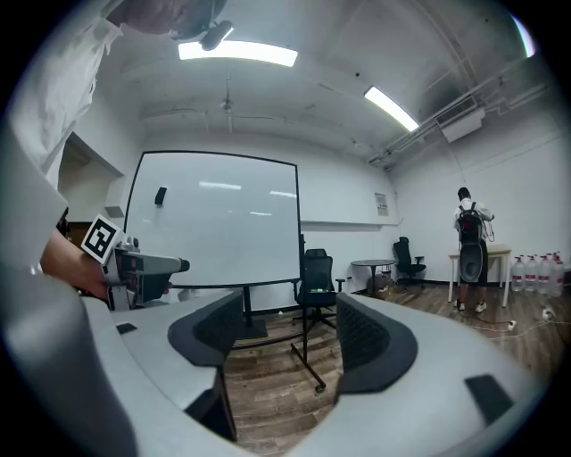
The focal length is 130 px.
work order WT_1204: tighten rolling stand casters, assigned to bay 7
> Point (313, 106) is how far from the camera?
Close to 1.85 meters.
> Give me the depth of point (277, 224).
Roughly 0.95 meters.
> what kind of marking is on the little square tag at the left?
a black and white blocky code pattern
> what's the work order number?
the work order number is WT_1204.
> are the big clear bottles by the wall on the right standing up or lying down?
standing upright
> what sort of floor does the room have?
wood plank flooring
